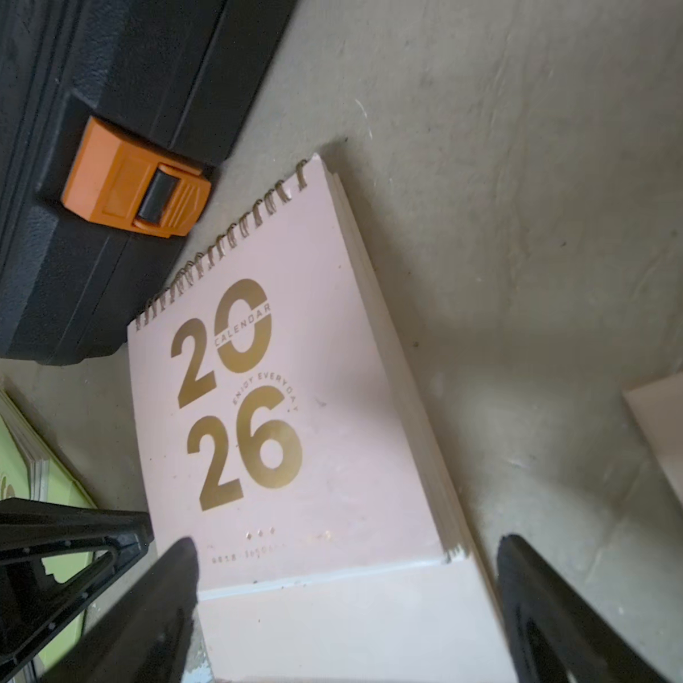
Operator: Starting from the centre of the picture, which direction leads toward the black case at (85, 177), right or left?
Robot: left
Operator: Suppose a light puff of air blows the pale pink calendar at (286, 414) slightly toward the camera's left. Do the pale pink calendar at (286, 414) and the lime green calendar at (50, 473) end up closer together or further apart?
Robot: closer together
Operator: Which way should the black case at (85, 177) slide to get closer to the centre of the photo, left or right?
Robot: right
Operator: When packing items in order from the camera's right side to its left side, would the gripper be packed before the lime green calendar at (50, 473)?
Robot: yes
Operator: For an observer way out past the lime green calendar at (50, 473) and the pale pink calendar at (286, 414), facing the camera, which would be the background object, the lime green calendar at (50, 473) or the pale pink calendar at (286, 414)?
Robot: the pale pink calendar
